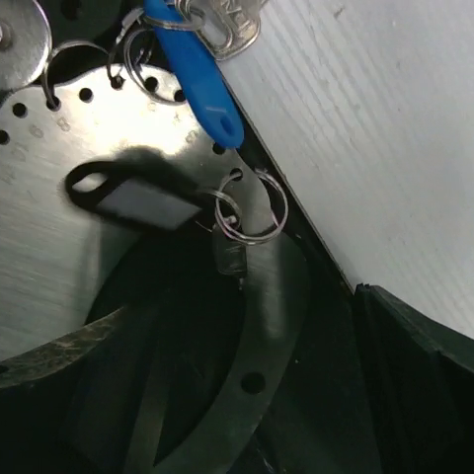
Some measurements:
Versus the small metal key located at 229,260, is the perforated steel plate located at 8,247 further right or further left in the image?
left
Would a person carrying the perforated steel plate located at 8,247 over to the blue tag located at 195,69 have to move it toward the right or the left side of the photo?
right
which way from the jaws is the black tag located at 140,202 in the image, right or left?
left
To get to the black tag located at 140,202, what vertical direction in the photo does the blue tag located at 195,69 need to move in?
down
Which way, up or down in the image, would the small metal key located at 229,260 have to slide to end up at the blue tag located at 195,69?
up
